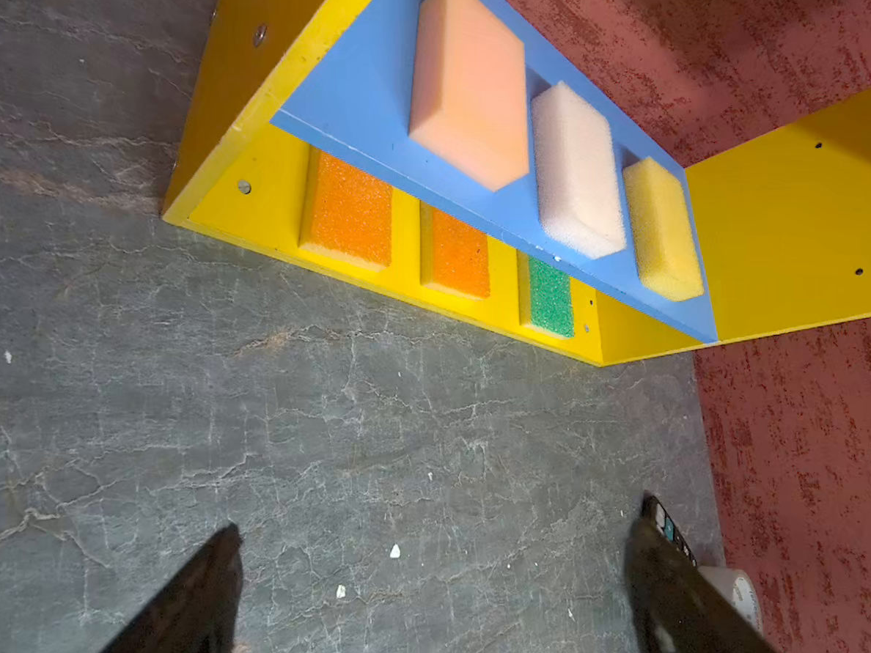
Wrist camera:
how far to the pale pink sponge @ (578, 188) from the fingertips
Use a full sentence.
The straight-line distance between the gripper tips and the pale pink sponge @ (578, 188) is 28.4 centimeters.
